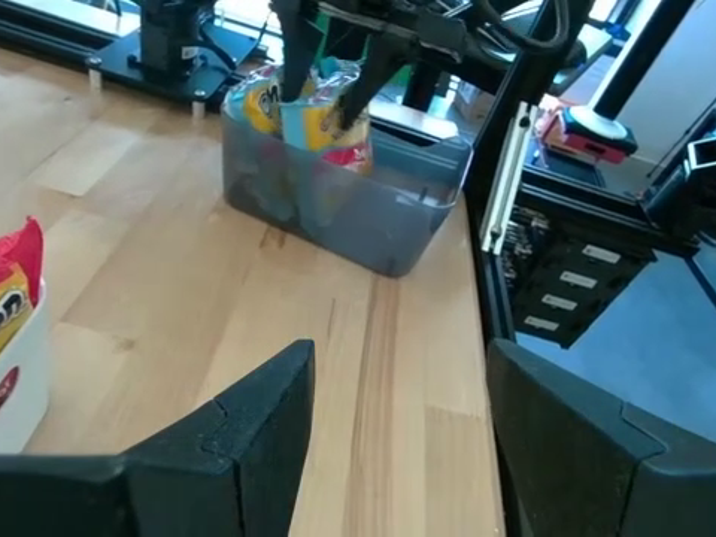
### What's farther from the viewpoint: the surface at (27,370) or the surface at (243,322)?
The surface at (243,322)

### Of the surface at (278,382) and the surface at (567,120), which has the smaller depth?
The surface at (278,382)

### Give me the range from the camera to the surface at (367,337). Roughly is fine. Say it as you would aloud.
Three hundred fifty-one millimetres

### depth check: the surface at (539,272) beyond the surface at (260,103)? (Y/N)
Y

